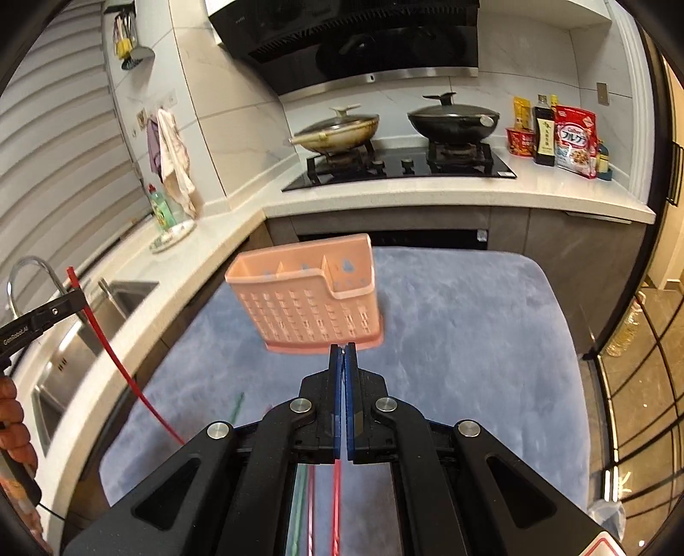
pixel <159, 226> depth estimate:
95.7 cm
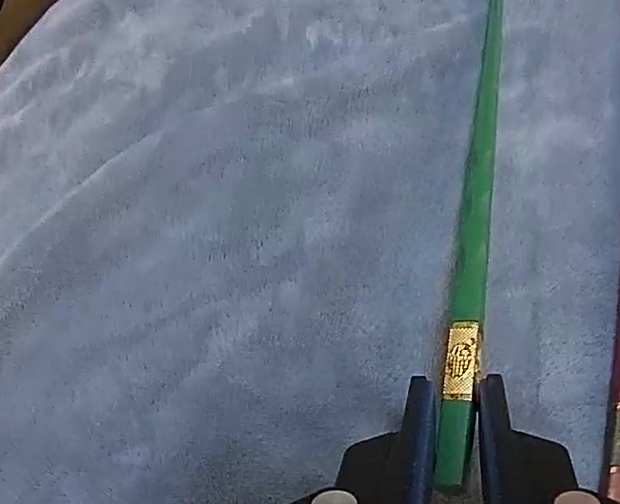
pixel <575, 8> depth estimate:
22.1 cm
